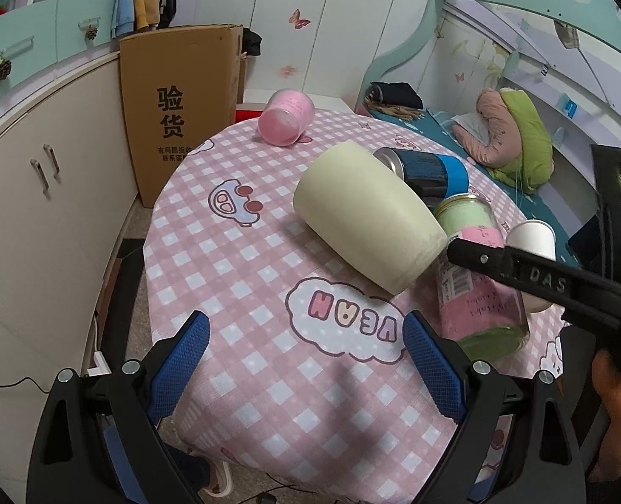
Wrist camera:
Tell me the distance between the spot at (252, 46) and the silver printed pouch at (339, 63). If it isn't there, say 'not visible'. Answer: not visible
Say which is more distant from the camera: the spot at (233, 192) or the spot at (333, 98). Answer: The spot at (333, 98).
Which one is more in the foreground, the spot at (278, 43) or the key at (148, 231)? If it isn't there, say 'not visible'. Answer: not visible
Depth estimate for the checked table at (229, 265), please. If it isn't there, say 'not visible'. Answer: Around 7.4in.
